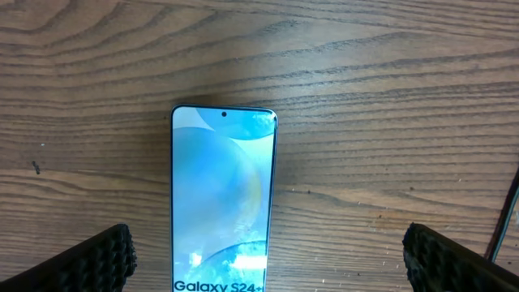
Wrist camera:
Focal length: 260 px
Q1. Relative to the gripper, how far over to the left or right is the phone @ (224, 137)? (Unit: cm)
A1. From here, 2.5 centimetres left.

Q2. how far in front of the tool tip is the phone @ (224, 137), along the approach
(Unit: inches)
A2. Roughly 4.0 inches.

